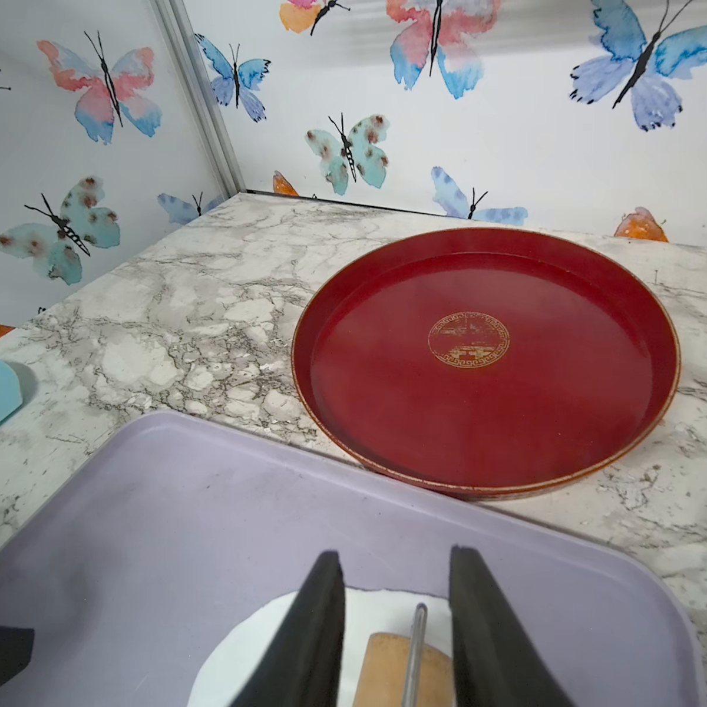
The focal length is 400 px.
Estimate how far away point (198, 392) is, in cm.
35.0
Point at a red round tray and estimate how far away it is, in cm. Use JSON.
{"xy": [485, 354], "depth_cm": 33.3}
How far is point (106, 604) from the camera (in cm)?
22.9
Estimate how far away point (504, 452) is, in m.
0.265
